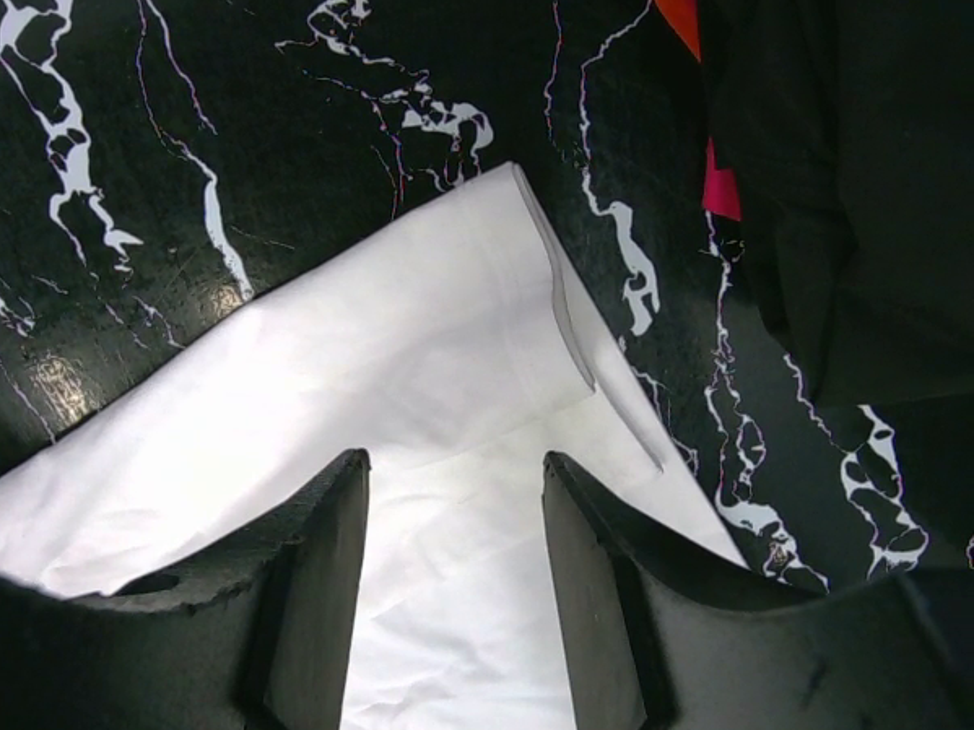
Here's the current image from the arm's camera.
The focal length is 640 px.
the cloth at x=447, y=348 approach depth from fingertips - 0.084 metres
